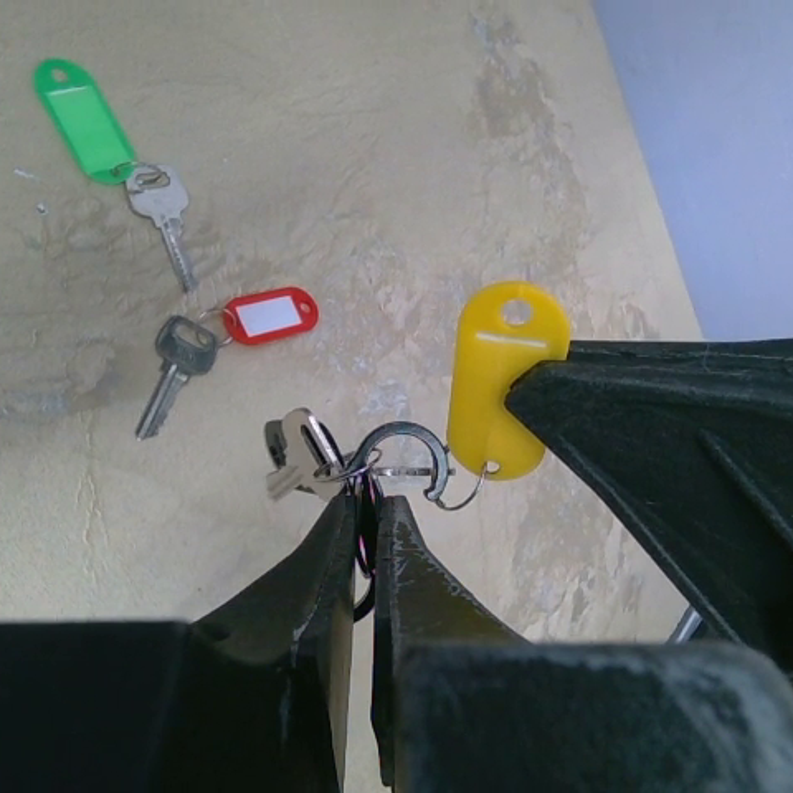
Query: Figure out whether the yellow tag or the silver key located at 157,197 is nearer the camera.
a: the silver key b: the yellow tag
Result: b
Query: Confirm or deny: the red-tag key located at 271,314 is wider than 9 mm.
a: Yes b: No
Result: a
